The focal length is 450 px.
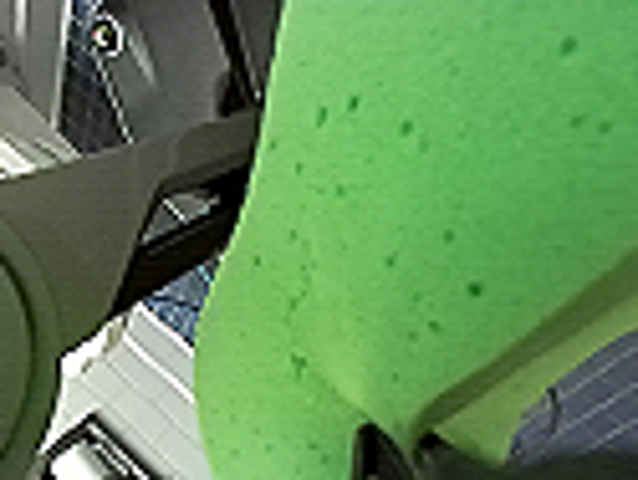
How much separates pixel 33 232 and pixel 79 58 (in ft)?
3.579

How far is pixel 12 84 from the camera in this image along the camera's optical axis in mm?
1007

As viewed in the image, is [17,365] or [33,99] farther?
[33,99]

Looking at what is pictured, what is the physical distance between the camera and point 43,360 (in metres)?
0.149

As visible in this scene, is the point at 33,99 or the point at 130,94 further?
the point at 33,99

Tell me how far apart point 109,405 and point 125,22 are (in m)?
0.875

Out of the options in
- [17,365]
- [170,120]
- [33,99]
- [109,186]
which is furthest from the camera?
[33,99]

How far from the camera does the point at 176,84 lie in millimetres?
605

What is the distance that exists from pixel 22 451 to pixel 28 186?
0.344ft

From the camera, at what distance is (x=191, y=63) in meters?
0.579

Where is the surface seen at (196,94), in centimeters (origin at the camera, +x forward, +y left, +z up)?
(58.8, 16.2, 19.2)

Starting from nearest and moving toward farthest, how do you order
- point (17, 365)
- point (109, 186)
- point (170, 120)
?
1. point (17, 365)
2. point (109, 186)
3. point (170, 120)

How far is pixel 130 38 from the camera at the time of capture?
61.8cm

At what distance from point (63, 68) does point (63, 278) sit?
115.6 cm

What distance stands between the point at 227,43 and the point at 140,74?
0.168 meters

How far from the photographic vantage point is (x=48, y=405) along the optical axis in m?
0.148

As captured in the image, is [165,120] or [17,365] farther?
[165,120]

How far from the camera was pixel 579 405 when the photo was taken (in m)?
0.751

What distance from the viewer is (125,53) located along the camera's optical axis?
2.070ft

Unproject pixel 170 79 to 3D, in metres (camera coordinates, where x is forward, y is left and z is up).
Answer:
(0.607, 0.202, 0.220)

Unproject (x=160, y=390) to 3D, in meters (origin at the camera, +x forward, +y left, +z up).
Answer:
(1.141, 0.408, -0.389)

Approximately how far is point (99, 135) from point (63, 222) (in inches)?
42.79

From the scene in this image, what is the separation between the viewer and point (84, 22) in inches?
39.61
